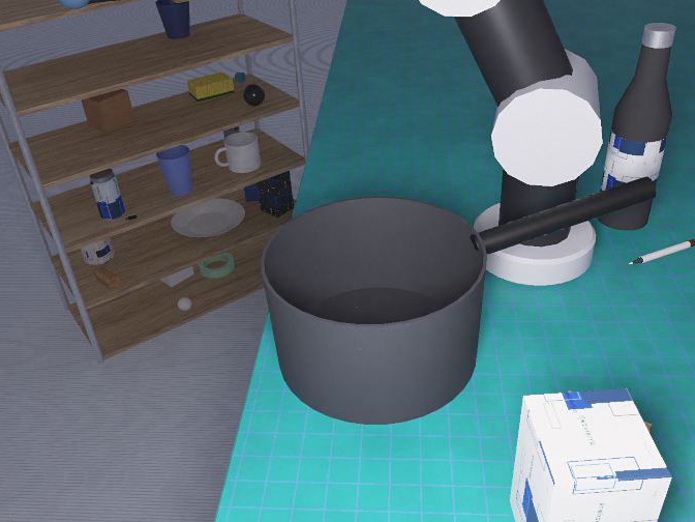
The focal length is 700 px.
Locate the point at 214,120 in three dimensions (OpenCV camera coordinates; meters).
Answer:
(-0.339, -0.357, 1.772)

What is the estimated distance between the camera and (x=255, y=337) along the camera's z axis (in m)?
1.886

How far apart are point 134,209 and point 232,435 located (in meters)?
0.622

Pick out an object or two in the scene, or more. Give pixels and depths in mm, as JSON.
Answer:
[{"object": "box", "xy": [586, 460], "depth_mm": 423}, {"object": "pen", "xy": [665, 252], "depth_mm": 779}, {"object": "bottle", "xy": [640, 126], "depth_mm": 754}, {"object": "pot", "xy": [391, 284], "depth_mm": 754}]

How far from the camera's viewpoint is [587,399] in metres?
0.463

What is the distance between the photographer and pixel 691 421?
591 mm

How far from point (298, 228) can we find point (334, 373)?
0.166m

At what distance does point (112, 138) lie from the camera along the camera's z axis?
1.719 metres

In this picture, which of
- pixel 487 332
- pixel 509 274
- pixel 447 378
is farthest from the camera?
pixel 509 274

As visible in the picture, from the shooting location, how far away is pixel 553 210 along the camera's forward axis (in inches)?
25.00

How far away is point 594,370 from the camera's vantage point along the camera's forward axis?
0.646 meters

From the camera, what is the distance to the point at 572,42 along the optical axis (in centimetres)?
137.2

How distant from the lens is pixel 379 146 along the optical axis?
1048mm

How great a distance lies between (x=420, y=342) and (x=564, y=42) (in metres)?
1.025

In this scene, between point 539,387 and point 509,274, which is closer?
point 539,387

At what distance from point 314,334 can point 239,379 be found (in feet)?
4.087

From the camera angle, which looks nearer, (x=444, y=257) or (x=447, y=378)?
(x=447, y=378)

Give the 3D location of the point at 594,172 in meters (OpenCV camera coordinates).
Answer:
(0.336, -0.120, 0.947)
